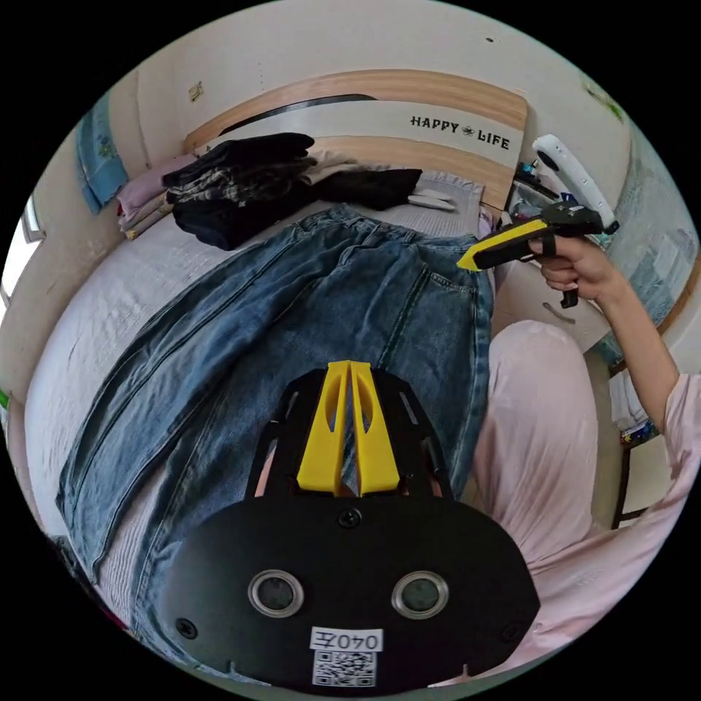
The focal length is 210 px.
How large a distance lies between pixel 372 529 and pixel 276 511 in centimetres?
2.7

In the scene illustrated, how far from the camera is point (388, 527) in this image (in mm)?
43

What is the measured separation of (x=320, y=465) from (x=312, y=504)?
18mm

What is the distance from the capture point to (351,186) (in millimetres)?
476

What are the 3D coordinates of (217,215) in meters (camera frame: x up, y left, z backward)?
(0.320, 0.305, -0.338)

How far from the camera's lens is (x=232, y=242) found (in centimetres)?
37.6

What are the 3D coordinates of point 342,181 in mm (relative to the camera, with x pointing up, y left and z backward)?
(535, 32, -489)

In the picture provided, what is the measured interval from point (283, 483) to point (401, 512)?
0.128 feet

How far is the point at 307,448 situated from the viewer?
72 millimetres

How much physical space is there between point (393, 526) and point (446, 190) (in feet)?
2.964

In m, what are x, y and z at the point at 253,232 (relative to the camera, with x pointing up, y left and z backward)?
(0.289, 0.230, -0.393)

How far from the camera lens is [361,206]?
0.499 meters

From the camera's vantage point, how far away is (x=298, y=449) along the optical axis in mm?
71

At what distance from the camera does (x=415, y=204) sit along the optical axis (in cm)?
51.1

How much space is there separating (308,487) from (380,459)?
0.089 ft

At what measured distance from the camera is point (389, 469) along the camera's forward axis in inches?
2.56

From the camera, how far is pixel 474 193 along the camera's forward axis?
1.807 ft
